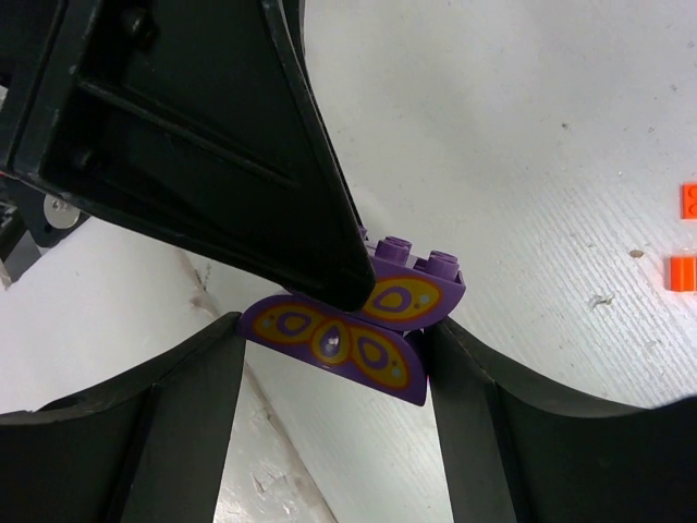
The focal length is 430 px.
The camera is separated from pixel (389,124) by 23 cm.
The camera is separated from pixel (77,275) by 28 cm.
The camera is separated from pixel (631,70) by 20 cm.
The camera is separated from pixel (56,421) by 6 cm.
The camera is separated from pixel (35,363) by 29 cm.
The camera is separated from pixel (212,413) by 11 cm.
